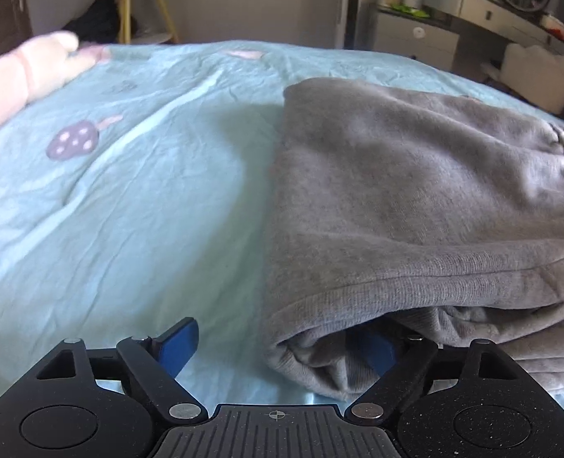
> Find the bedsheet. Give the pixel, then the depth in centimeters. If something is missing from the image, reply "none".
(117, 230), 21 centimeters
